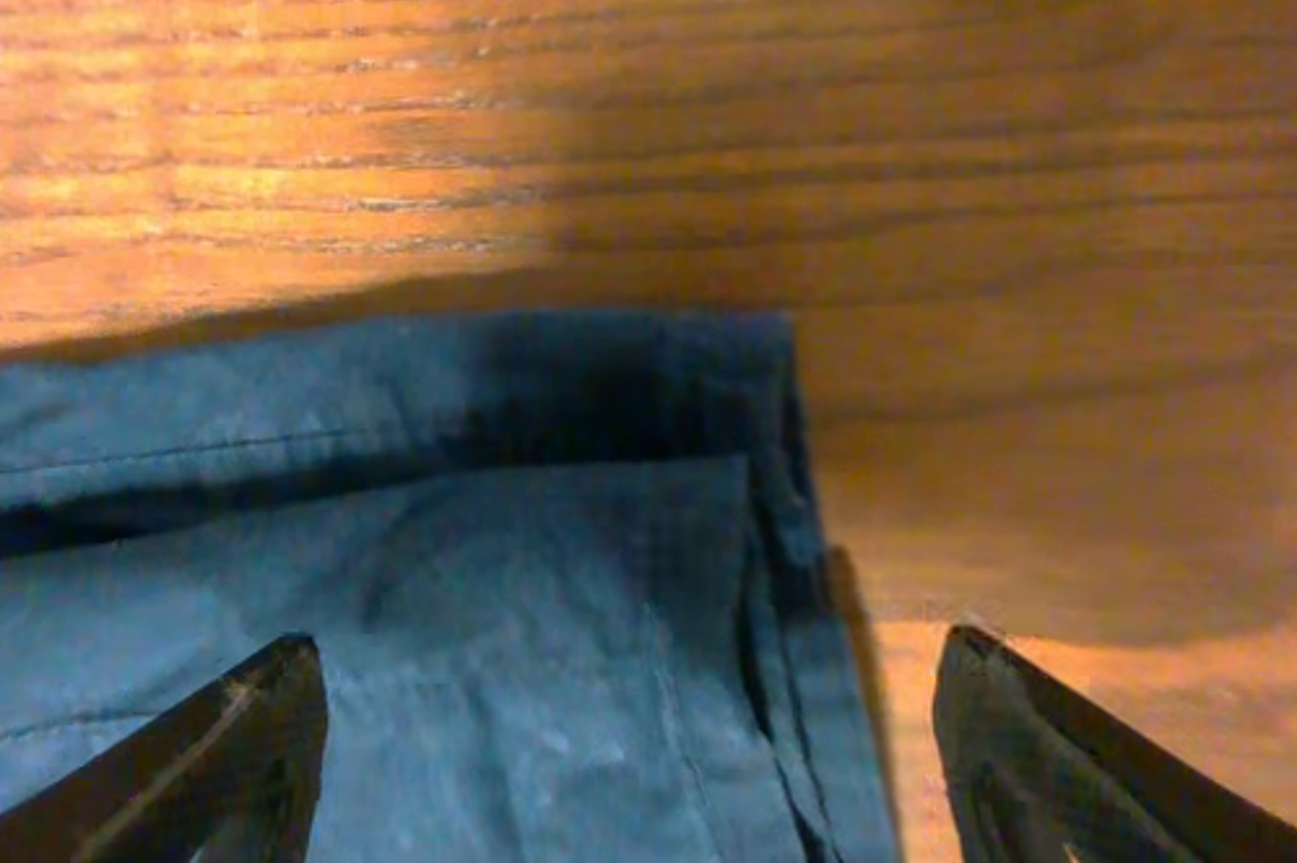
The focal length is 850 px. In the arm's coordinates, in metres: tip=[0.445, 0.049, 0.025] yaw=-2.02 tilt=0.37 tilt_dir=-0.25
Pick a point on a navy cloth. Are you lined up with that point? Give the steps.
Navy cloth: pixel (489, 497)
Where the gripper would land: (639, 613)
Offset right in the image ~ -0.023 m
Offset up in the image ~ 0.017 m
Image right, in the arm's axes = (cos(yaw), sin(yaw)) = (cos(-2.02), sin(-2.02)) = (-0.434, -0.901)
Image up, in the arm's axes = (-sin(yaw), cos(yaw)) = (0.901, -0.434)
Move = offset right * image right + offset up * image up = -0.023 * (-0.434, -0.901) + 0.017 * (0.901, -0.434) = (0.025, 0.013) m
Target = tip + move = (0.445, 0.049) + (0.025, 0.013) = (0.470, 0.062) m
Length of the move = sqrt(0.025**2 + 0.013**2) = 0.028 m
Lined up (within 0.02 m)? 0.028 >= 0.02, so no
